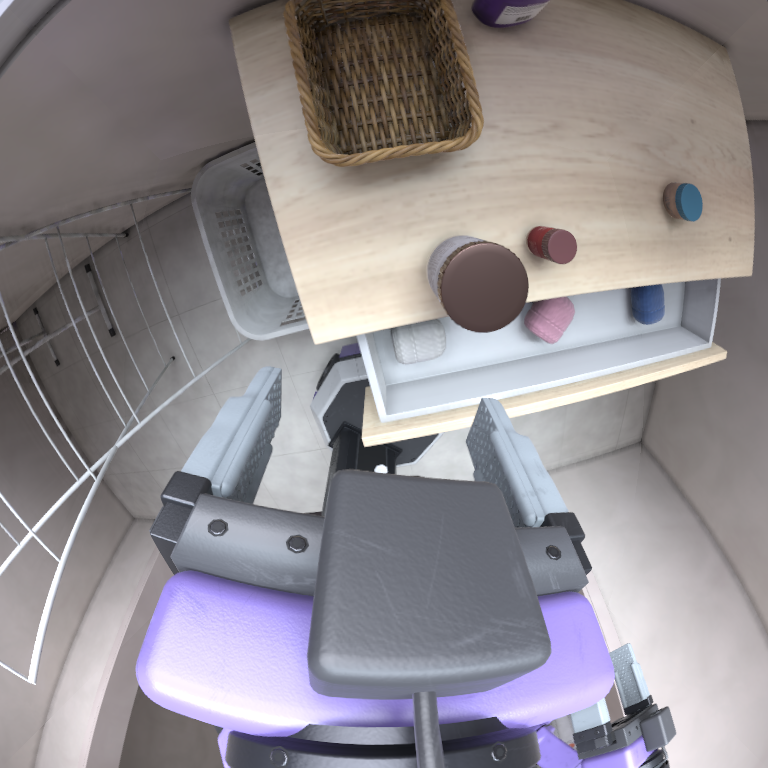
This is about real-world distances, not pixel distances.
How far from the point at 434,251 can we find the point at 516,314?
11.1 cm

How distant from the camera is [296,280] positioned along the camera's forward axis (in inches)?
14.02

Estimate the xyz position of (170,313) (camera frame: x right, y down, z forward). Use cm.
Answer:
(-90.9, -30.0, 118.5)

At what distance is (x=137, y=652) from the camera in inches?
42.01

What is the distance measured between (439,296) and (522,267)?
7.8cm

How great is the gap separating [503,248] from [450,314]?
7.4cm

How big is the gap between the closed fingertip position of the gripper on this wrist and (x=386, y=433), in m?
0.34

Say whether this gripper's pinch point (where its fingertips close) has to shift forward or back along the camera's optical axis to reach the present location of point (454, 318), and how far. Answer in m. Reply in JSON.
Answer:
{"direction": "forward", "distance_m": 0.120}

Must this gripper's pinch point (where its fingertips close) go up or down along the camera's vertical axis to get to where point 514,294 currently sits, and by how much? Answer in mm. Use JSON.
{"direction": "up", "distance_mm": 89}

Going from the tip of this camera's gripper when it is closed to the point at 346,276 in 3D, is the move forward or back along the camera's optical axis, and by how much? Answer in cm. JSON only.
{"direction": "forward", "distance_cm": 19.8}

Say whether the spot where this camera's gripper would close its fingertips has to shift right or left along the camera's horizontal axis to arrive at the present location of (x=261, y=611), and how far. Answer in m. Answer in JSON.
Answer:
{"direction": "left", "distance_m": 0.020}

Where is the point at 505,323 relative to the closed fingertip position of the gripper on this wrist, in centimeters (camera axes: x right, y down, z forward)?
(11.1, -6.5, 12.1)

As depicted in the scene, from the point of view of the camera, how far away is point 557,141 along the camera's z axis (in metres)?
0.27

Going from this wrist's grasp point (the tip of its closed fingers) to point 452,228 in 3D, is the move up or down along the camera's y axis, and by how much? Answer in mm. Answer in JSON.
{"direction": "up", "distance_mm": 181}

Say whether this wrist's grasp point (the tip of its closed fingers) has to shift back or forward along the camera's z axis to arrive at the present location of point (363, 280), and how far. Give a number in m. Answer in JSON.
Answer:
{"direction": "forward", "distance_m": 0.200}

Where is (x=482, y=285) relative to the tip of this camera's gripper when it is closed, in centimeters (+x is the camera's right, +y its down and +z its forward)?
(8.5, -9.5, 10.5)

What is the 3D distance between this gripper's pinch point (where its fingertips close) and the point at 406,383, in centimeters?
43.3

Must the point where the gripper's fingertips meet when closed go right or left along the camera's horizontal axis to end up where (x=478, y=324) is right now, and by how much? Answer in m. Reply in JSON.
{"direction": "right", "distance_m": 0.085}

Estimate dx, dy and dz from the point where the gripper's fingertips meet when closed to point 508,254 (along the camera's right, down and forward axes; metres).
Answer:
(0.106, -0.120, 0.091)

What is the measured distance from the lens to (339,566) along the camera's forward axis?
3.8 centimetres
